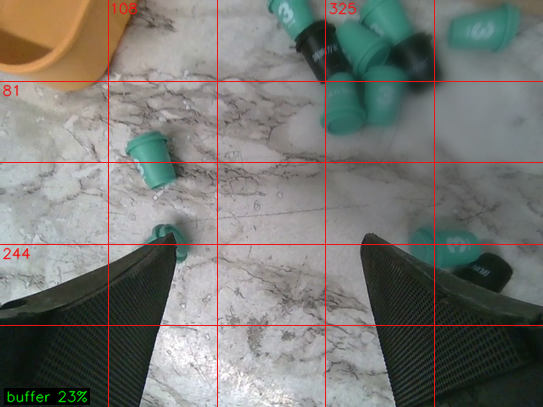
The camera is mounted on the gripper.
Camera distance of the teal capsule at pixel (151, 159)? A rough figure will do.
11 in
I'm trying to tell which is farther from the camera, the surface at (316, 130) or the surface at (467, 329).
the surface at (316, 130)
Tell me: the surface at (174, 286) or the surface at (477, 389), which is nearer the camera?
the surface at (477, 389)
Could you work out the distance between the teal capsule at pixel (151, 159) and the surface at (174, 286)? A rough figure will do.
4 in
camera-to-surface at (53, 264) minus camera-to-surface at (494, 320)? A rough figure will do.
9 in
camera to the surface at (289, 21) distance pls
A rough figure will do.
11 in
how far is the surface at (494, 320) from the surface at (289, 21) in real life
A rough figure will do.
11 in
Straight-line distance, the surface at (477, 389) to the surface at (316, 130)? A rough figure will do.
10 in
